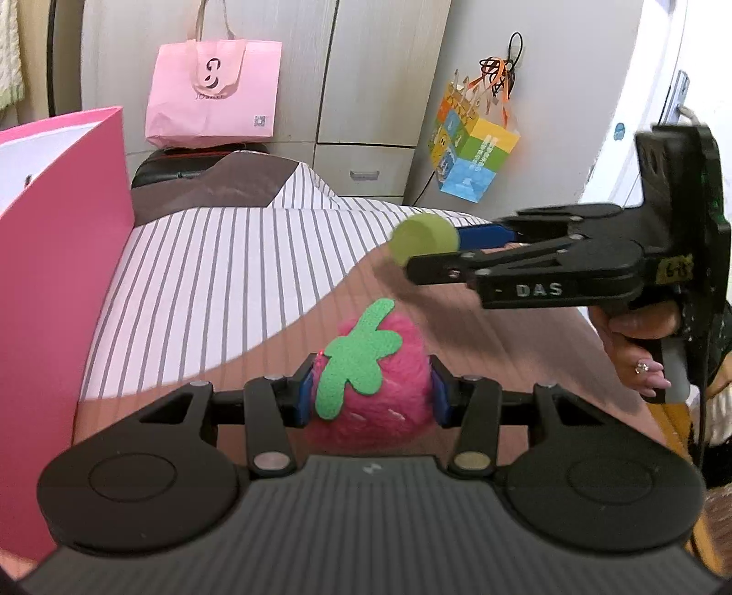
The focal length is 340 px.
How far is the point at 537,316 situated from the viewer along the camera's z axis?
0.269 meters

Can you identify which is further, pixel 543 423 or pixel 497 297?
pixel 497 297

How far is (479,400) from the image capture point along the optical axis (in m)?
0.090

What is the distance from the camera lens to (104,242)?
181mm

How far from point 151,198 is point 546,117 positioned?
687 mm

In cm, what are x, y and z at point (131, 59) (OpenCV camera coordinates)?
(-59.2, -55.6, 54.5)

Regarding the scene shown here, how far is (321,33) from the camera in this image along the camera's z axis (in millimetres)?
707

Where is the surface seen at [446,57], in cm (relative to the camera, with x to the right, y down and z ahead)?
(23.5, -69.6, 86.6)

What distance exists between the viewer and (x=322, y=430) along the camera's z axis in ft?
0.406

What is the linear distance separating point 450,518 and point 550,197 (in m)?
0.665

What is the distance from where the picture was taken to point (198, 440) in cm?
6.2

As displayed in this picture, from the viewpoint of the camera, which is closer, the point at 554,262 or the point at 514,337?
the point at 554,262

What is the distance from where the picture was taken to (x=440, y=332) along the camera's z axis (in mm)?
231

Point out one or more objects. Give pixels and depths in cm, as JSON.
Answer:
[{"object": "sponge", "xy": [422, 238], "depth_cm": 22.2}, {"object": "pale pink shopping bag", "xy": [212, 93], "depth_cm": 62.0}, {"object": "brown wooden tabletop", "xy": [503, 366], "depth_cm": 21.6}, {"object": "striped cloth", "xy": [219, 274], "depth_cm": 22.8}, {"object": "colourful paper bag", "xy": [471, 155], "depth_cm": 64.5}]

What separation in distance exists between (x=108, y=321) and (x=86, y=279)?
0.104ft

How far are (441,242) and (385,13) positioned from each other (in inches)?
34.17

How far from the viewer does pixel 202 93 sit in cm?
61.1

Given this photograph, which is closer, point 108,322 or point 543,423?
point 543,423
